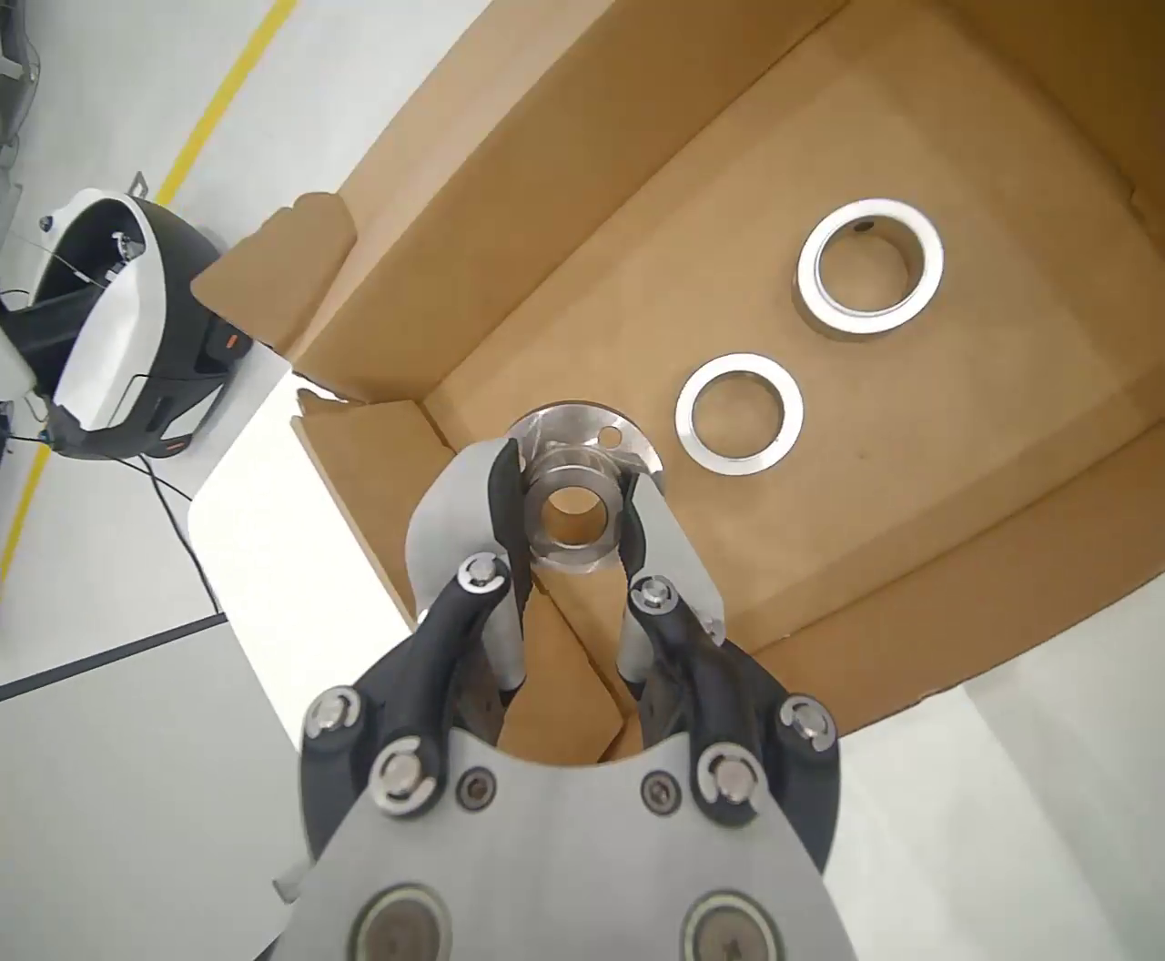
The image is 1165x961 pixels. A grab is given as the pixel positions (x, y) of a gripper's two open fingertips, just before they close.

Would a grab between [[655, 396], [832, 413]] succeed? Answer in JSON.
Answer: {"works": true}

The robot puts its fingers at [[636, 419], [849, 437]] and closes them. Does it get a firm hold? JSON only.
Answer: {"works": true}

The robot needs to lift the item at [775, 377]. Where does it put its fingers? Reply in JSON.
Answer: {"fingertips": [[654, 412], [830, 421]]}

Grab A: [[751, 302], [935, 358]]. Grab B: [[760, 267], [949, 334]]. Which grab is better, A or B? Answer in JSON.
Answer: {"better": "B", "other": "slips"}

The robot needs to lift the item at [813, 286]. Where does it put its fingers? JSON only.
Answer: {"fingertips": [[783, 232], [946, 325]]}

